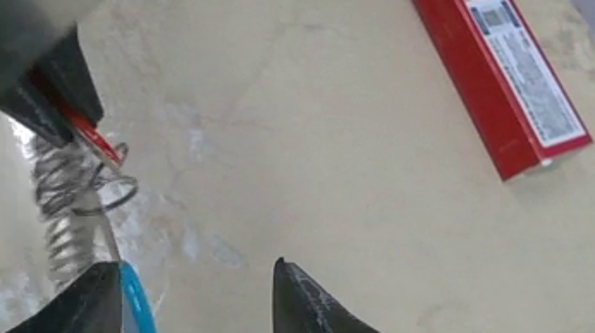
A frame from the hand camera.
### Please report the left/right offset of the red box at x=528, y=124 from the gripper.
Probably 225 millimeters to the right.

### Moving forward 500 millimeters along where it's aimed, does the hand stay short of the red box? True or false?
False.

